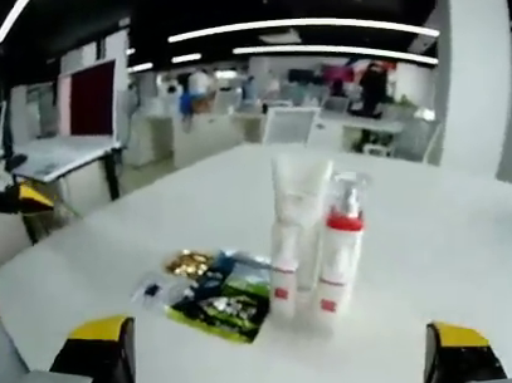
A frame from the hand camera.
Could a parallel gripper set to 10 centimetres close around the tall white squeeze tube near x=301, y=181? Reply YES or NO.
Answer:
YES
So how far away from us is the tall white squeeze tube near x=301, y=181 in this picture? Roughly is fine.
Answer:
around 10 inches
